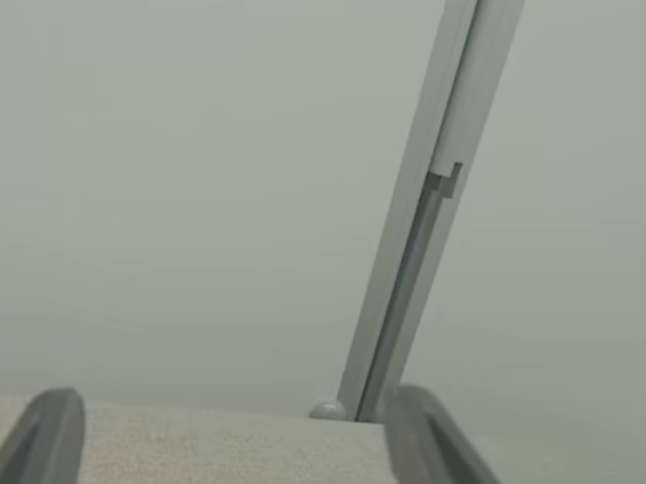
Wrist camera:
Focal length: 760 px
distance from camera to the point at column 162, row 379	69.9cm
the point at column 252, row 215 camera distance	67.7cm
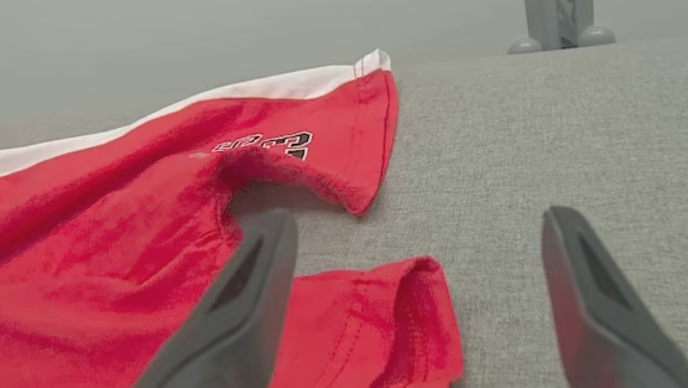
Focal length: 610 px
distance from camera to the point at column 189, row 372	7.8cm
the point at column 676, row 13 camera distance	56.9cm
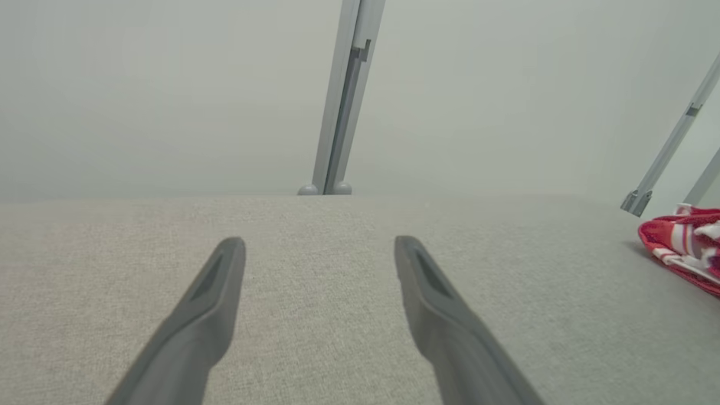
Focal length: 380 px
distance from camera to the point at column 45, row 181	48.2cm
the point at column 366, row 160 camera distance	72.2cm
